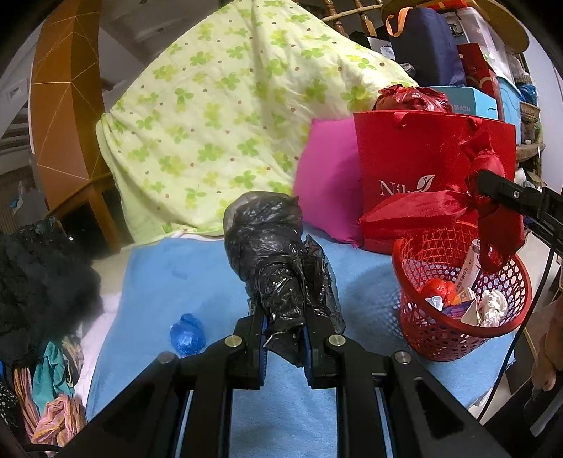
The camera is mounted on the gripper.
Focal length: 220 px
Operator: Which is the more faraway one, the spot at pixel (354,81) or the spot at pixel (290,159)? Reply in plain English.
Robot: For the spot at pixel (354,81) versus the spot at pixel (290,159), the deeper object is the spot at pixel (290,159).
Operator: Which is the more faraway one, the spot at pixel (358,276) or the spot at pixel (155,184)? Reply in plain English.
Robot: For the spot at pixel (358,276) versus the spot at pixel (155,184), the deeper object is the spot at pixel (155,184).
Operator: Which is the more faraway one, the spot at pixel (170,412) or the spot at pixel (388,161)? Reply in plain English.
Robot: For the spot at pixel (170,412) versus the spot at pixel (388,161), the deeper object is the spot at pixel (388,161).
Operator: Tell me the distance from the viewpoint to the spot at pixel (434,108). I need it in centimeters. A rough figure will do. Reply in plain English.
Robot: From where the picture was taken, the spot at pixel (434,108) is about 40 cm away.
